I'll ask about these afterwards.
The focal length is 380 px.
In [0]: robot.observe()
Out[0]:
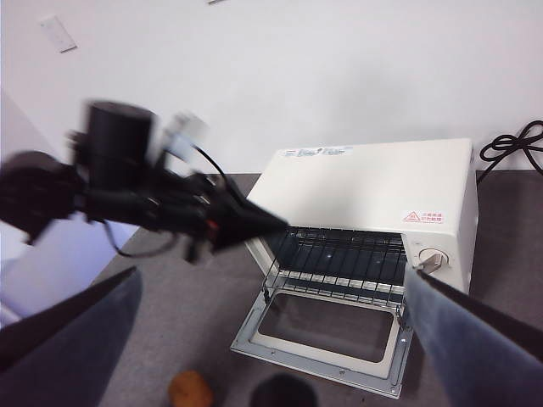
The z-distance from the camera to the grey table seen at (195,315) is 80.1cm.
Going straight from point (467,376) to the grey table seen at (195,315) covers 76.1cm.
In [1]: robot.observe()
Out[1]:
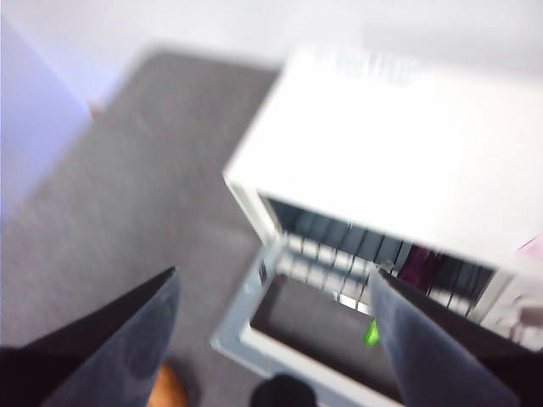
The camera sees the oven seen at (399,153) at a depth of 37.8cm.
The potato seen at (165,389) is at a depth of 47.3cm.
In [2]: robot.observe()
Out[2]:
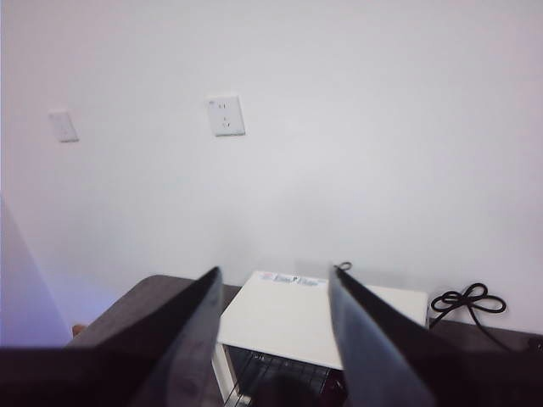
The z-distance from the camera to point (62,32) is 100.1cm.
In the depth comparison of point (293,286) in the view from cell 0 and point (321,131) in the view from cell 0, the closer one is point (293,286) in the view from cell 0.
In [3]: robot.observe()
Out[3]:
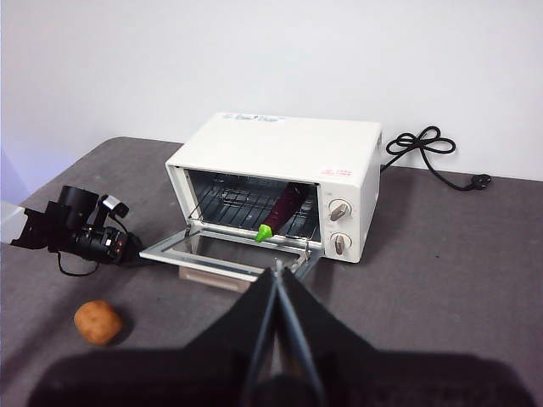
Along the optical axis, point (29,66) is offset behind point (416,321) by 58.7cm.
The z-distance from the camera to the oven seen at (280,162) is 65.1cm.
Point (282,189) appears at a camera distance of 81.5cm.
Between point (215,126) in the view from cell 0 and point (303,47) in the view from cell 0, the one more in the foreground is point (303,47) in the view from cell 0.
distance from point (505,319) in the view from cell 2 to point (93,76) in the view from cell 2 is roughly 117.2cm
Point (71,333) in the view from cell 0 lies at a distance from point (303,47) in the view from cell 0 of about 80.9cm.
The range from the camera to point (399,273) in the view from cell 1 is 43.1cm.
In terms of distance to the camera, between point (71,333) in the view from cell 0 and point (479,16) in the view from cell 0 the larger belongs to point (479,16) in the view from cell 0.
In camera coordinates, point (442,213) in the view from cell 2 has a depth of 80.9cm.
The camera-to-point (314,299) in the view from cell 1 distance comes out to 53.3cm.
